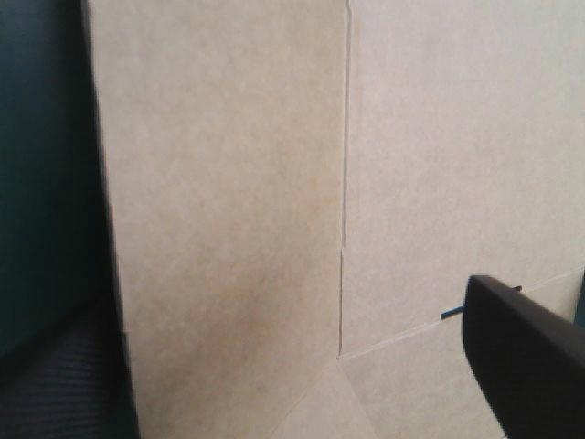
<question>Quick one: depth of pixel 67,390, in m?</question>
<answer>0.091 meters.</answer>
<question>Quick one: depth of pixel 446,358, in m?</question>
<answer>0.254 meters.</answer>
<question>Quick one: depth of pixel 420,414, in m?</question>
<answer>0.252 meters.</answer>
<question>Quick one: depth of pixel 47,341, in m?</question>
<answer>0.089 meters.</answer>
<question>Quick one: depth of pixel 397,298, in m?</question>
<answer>0.222 meters.</answer>
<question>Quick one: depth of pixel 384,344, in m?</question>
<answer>0.225 meters.</answer>
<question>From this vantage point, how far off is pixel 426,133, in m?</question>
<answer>0.207 meters.</answer>
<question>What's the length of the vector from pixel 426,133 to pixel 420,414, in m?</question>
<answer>0.156 meters.</answer>
